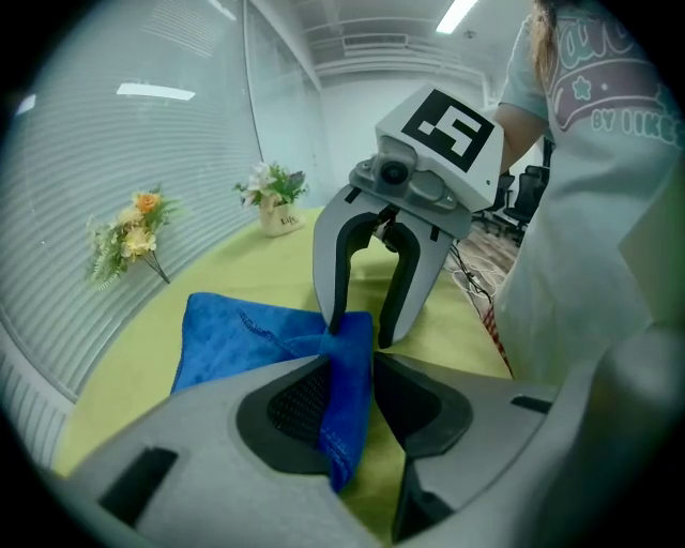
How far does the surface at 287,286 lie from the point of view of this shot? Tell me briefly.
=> 0.213 meters from the camera.
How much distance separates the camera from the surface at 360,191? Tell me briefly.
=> Roughly 0.130 meters.
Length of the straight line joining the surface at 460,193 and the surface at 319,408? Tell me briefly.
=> Somewhere around 0.176 meters.
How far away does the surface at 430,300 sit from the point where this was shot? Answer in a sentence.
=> I'd say 0.158 meters.
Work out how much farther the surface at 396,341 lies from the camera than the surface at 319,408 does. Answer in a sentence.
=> The surface at 396,341 is 0.052 meters farther back.
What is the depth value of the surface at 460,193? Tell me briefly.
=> 0.110 meters or so.
